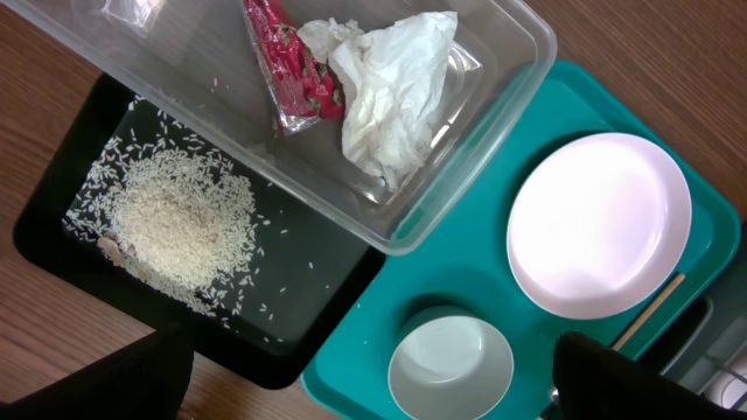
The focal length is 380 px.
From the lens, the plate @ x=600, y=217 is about 382 millimetres away.
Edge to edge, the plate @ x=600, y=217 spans 189 millimetres.
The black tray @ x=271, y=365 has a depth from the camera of 386 millimetres.
